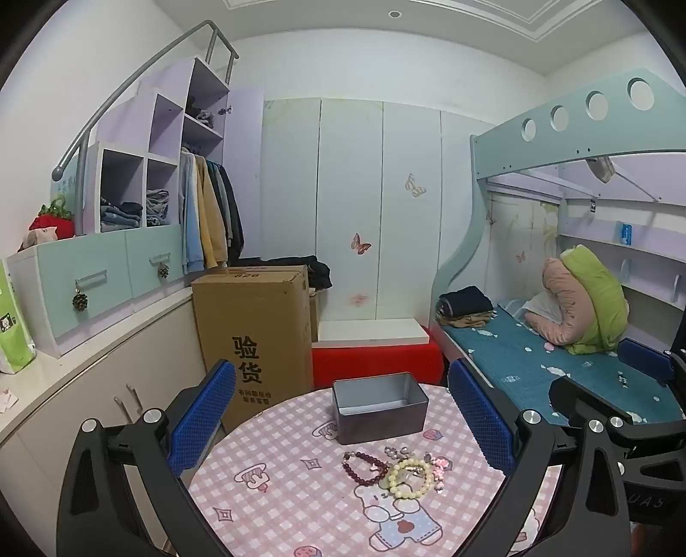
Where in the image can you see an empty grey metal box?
(379, 406)

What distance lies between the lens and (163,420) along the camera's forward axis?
61 mm

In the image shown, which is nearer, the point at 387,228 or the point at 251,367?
the point at 251,367

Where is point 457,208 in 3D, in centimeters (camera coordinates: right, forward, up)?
(75.9, 161.5, 53.1)

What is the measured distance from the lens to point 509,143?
1.071m

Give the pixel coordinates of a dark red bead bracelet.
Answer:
(365, 467)

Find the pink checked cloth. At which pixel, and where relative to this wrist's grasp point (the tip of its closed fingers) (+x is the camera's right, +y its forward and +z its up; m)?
(274, 432), offset (-0.120, 0.261, -0.212)

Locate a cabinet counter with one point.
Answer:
[86,356]

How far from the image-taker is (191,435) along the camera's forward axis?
0.066 metres

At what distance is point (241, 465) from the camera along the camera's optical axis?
31.0 cm

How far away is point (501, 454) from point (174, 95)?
4.833 feet

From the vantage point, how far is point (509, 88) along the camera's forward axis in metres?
1.378

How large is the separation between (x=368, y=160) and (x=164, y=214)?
1214mm

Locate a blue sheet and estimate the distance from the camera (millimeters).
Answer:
(556,368), 934 millimeters

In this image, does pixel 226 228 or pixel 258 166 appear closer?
pixel 226 228

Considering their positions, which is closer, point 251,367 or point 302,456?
point 302,456

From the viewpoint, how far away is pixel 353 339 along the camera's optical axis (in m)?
1.486

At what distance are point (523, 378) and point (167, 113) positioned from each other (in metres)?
2.052

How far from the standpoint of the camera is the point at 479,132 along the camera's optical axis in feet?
4.853

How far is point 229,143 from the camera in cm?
137.5

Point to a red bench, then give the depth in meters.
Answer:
[377, 363], 1.455 meters

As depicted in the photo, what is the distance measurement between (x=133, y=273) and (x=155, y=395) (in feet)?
1.406

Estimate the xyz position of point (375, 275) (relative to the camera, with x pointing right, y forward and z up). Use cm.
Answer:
(20.0, 172.1, 7.6)
